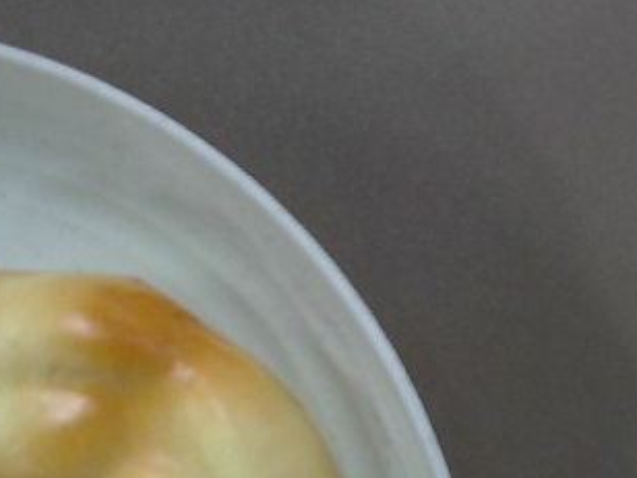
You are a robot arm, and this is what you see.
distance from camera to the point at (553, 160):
7.0 in
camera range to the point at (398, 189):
7.2 in
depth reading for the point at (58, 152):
7.1 in
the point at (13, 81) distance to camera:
6.9 in
